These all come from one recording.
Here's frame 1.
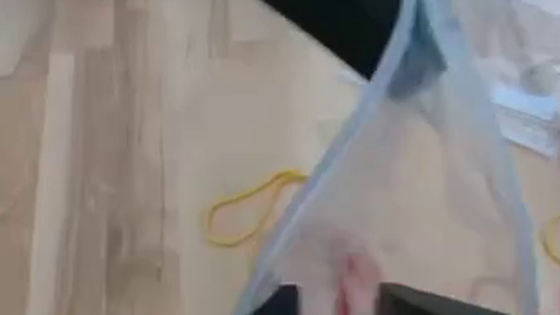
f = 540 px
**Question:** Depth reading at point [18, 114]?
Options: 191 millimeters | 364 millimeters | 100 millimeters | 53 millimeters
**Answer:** 364 millimeters

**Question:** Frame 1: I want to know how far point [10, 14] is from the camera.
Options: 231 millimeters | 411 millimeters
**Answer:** 411 millimeters

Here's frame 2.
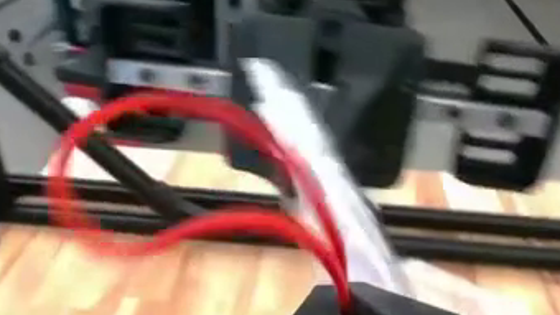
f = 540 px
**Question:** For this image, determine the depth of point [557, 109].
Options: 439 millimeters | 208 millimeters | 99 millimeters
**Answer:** 208 millimeters

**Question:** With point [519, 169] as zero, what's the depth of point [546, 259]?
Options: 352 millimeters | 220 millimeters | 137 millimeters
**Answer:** 352 millimeters

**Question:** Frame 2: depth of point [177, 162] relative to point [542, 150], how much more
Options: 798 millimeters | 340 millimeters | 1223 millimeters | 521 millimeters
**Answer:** 521 millimeters

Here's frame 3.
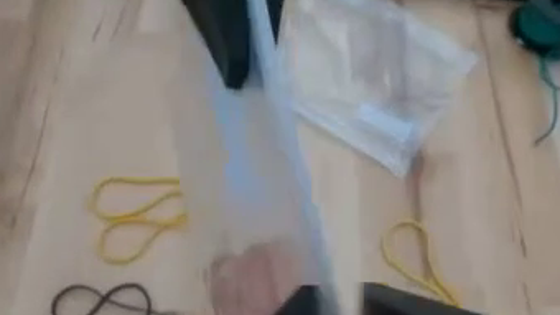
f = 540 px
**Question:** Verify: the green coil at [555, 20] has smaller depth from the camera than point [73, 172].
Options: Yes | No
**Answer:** No

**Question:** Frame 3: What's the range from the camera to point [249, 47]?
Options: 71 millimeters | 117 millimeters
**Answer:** 117 millimeters

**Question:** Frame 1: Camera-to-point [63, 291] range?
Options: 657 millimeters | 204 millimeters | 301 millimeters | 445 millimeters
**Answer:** 301 millimeters

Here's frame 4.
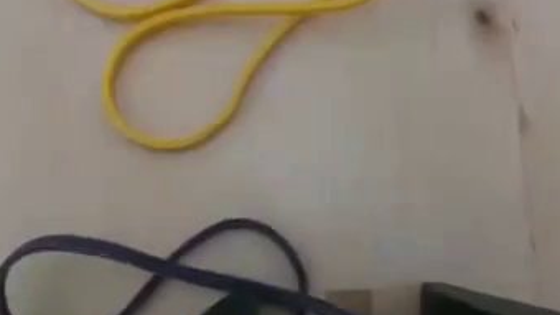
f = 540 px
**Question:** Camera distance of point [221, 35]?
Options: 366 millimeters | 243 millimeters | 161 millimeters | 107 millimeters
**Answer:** 107 millimeters

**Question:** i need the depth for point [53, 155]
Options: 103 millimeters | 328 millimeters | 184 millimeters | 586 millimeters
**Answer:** 103 millimeters

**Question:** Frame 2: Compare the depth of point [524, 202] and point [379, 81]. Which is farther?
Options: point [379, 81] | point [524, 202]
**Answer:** point [524, 202]

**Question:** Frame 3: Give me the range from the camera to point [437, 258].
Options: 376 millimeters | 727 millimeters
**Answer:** 376 millimeters

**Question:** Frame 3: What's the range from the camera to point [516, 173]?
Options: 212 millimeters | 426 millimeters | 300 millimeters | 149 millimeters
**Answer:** 426 millimeters

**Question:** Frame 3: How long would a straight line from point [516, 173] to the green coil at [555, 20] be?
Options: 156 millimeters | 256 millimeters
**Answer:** 156 millimeters

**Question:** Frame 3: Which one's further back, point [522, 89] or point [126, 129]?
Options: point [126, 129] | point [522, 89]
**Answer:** point [522, 89]

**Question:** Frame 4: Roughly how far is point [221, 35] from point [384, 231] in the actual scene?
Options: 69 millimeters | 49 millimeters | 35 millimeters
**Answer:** 49 millimeters

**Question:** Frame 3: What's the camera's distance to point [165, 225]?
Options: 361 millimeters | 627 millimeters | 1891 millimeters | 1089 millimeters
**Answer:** 361 millimeters

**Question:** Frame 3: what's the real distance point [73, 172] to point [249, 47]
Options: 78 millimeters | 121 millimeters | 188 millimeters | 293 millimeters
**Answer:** 293 millimeters

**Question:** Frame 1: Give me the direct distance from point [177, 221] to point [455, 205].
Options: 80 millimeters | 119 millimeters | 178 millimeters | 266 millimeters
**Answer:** 178 millimeters

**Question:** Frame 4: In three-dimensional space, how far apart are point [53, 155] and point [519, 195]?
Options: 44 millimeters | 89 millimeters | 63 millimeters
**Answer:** 89 millimeters

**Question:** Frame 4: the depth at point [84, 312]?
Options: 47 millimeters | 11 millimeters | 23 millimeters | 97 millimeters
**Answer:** 97 millimeters

